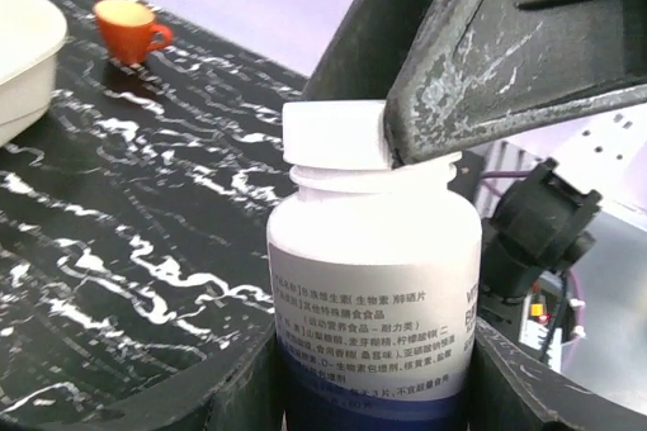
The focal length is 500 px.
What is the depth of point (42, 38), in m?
0.47
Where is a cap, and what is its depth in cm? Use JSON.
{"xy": [335, 133], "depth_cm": 9.5}
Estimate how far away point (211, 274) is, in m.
0.44
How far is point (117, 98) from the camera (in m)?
0.55
